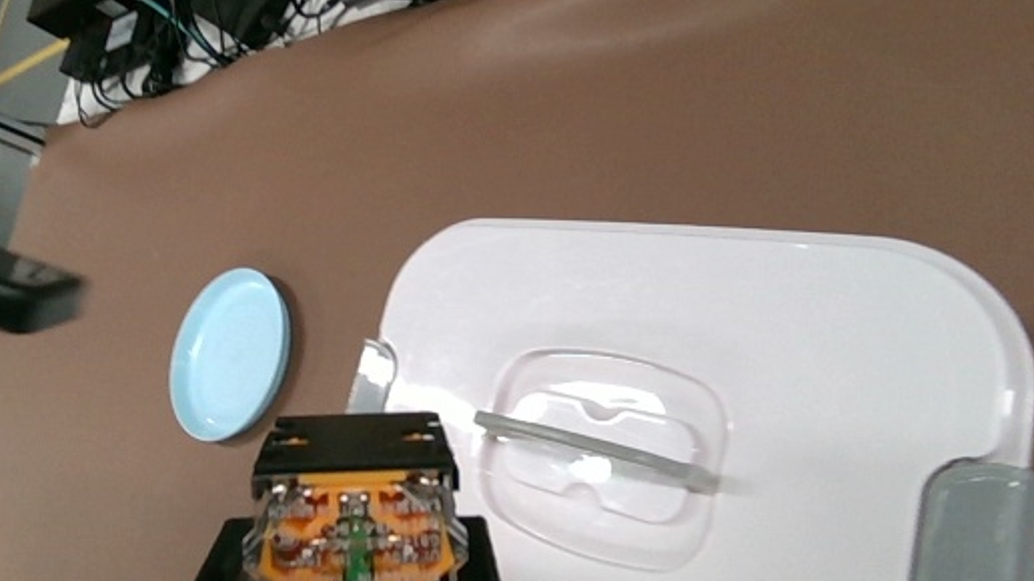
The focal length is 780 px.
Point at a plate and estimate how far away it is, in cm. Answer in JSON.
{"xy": [229, 361], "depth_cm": 80.8}
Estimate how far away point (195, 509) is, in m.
0.786
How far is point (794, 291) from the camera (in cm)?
34.0
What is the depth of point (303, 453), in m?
0.135
